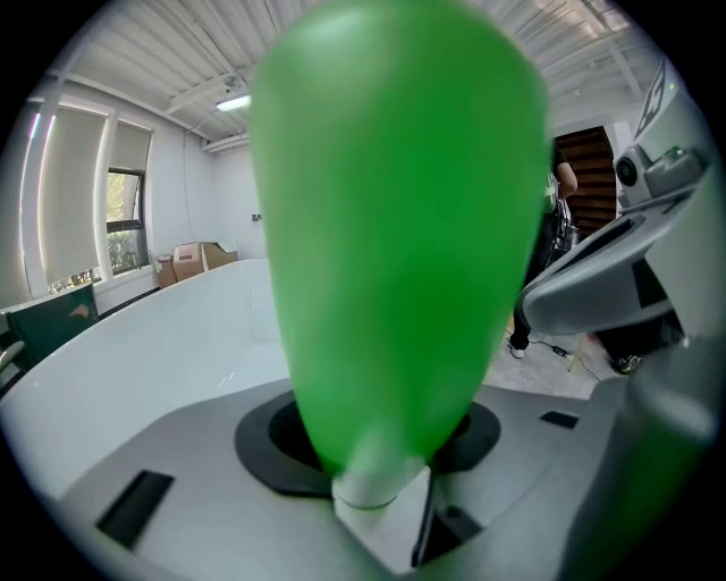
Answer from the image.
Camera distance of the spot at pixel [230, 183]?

From the viewpoint of this photo, the spot at pixel [230, 183] is 2.49 meters away.

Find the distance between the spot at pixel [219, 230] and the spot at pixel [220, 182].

The 3D distance between the spot at pixel [219, 230] and the spot at pixel [220, 182] comes to 0.98 meters.

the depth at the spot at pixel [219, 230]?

In this image, the depth of the spot at pixel [219, 230] is roughly 2.73 meters.

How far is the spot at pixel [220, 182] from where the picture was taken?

In this image, the depth of the spot at pixel [220, 182] is roughly 2.44 meters.

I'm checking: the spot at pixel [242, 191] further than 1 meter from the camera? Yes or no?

yes

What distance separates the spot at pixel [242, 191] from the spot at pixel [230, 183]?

Going straight from the spot at pixel [242, 191] to the spot at pixel [230, 183] covers 0.33 meters.

